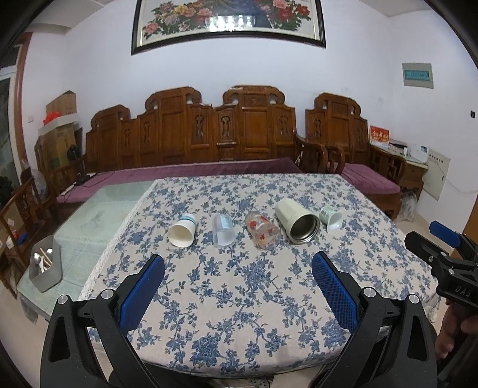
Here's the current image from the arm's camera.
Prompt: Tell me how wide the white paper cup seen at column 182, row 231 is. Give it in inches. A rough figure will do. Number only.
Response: 3

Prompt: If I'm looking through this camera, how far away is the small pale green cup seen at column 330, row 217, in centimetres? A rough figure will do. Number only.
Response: 49

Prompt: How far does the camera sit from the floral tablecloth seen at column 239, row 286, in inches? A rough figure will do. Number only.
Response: 14

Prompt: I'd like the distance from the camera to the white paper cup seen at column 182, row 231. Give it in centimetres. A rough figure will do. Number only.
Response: 45

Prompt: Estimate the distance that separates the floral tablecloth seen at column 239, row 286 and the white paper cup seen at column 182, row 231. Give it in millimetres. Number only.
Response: 201

